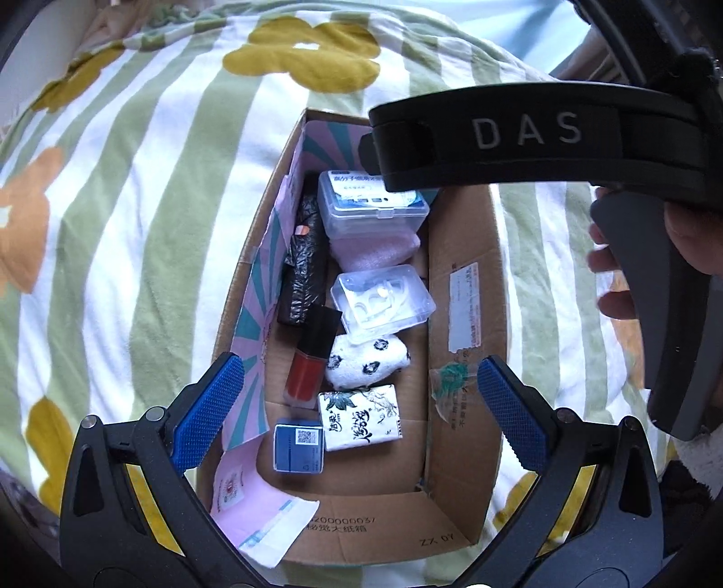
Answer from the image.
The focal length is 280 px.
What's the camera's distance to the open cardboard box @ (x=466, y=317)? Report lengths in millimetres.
207 millimetres
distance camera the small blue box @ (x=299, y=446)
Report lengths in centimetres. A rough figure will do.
17 centimetres
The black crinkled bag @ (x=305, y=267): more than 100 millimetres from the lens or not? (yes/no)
Yes
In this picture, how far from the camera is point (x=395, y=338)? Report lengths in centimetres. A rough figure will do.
23 centimetres
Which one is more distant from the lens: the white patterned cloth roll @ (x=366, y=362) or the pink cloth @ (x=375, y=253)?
The pink cloth
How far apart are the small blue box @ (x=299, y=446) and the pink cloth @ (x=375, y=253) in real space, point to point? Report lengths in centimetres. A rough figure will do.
17 centimetres
